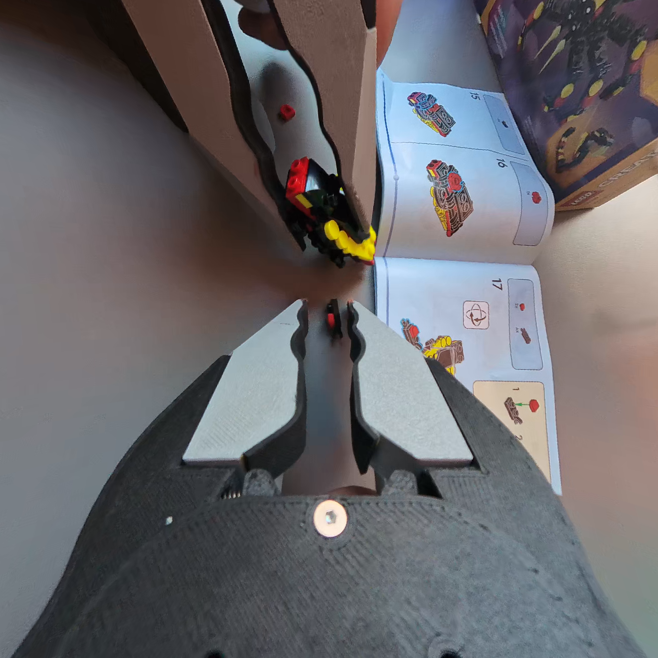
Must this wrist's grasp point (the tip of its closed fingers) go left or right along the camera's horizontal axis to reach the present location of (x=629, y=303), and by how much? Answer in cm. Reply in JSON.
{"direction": "right", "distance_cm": 19.7}

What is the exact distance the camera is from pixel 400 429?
7.1 cm

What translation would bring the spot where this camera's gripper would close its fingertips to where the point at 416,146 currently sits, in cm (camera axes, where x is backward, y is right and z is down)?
(-0.6, 5.1, -9.1)

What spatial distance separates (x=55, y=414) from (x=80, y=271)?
0.236 feet

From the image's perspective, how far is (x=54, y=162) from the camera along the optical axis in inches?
5.97

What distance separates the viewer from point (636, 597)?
149mm

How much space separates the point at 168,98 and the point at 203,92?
0.01 meters

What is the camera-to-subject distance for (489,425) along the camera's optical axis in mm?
72

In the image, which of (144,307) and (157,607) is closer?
(157,607)

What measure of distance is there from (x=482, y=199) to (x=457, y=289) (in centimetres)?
5.1

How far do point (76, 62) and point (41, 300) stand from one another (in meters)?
0.14

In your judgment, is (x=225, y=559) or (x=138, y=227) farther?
(x=138, y=227)

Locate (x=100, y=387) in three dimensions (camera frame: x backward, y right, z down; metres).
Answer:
(-0.137, -0.113, 0.029)

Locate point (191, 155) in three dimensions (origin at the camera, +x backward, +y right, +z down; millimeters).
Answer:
(-162, -81, -102)

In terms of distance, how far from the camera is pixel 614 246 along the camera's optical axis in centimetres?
18.6

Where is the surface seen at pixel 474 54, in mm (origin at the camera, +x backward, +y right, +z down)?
(-200, 106, -199)

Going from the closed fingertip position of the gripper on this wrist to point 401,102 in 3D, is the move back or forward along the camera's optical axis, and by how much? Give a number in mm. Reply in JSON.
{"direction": "forward", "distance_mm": 22}

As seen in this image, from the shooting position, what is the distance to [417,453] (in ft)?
0.21

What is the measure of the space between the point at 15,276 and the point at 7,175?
0.188 feet

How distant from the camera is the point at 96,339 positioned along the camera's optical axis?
0.14m

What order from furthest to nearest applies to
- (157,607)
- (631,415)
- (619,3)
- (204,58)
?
(631,415), (619,3), (204,58), (157,607)

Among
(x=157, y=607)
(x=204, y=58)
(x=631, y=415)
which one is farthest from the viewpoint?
(x=631, y=415)

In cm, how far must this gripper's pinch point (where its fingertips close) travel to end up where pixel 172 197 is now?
10.7

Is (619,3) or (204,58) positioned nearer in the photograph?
(204,58)

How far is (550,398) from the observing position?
0.16 m

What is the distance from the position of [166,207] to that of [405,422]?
0.549 feet

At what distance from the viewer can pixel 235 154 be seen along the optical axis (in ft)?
0.36
